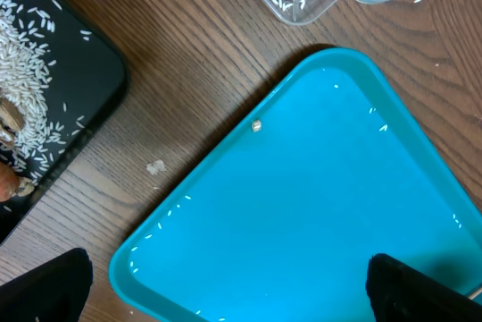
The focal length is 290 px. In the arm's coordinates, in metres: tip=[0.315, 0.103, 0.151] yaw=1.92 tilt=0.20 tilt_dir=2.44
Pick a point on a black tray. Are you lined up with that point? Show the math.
Black tray: at (89, 85)
Spot straight below the gripper: (196, 136)
Error right in the image ≈ -0.077 m
Error up in the image ≈ 0.042 m
Image right, in the arm's axes = (cos(yaw), sin(yaw)) = (cos(1.92), sin(1.92)) = (-0.342, 0.940)
Image up, in the arm's axes = (-sin(yaw), cos(yaw)) = (-0.940, -0.342)
Move = error right × image right + error up × image up = -0.077 × (-0.342, 0.940) + 0.042 × (-0.940, -0.342) = (-0.013, -0.087) m
Target = tip + move = (0.315, 0.103) + (-0.013, -0.087) = (0.302, 0.016) m
Length of the move = √((-0.013)² + (-0.087)²) = 0.088 m
Lined up (within 0.02 m)? 0.088 ≥ 0.02, so no
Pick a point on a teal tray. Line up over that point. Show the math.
Teal tray: at (319, 191)
Spot straight below the gripper: (196, 136)
Error right in the image ≈ 0.116 m
Error up in the image ≈ -0.058 m
Image right, in the arm's axes = (cos(yaw), sin(yaw)) = (cos(1.92), sin(1.92)) = (-0.342, 0.940)
Image up, in the arm's axes = (-sin(yaw), cos(yaw)) = (-0.940, -0.342)
Move = error right × image right + error up × image up = 0.116 × (-0.342, 0.940) + (-0.058) × (-0.940, -0.342) = (0.015, 0.129) m
Target = tip + move = (0.315, 0.103) + (0.015, 0.129) = (0.330, 0.232) m
Length of the move = √(0.015² + 0.129²) = 0.130 m
Lined up to begin with (within 0.02 m)? 0.130 ≥ 0.02, so no
